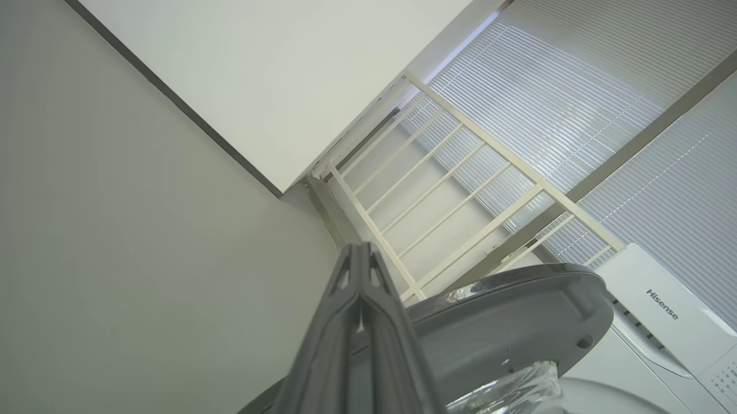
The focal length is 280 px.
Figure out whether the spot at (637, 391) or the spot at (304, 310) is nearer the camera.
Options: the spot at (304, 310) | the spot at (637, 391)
the spot at (637, 391)
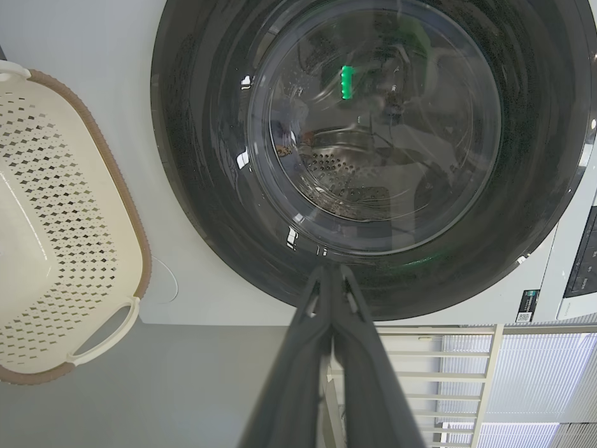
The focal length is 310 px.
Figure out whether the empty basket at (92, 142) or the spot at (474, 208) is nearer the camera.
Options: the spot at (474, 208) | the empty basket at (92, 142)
the spot at (474, 208)
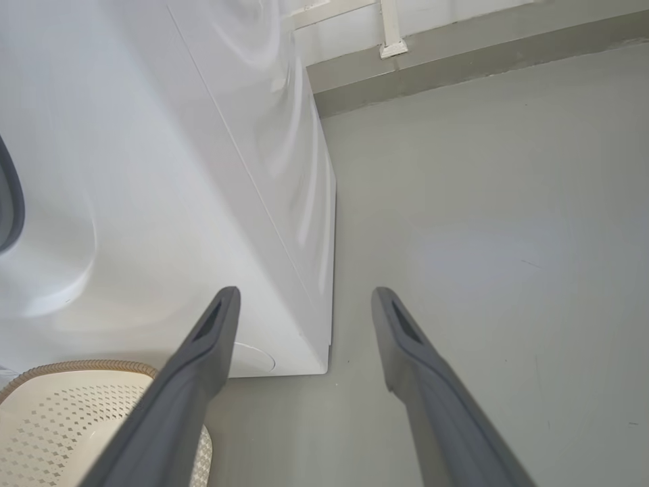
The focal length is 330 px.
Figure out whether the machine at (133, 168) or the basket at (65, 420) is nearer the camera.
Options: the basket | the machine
the machine
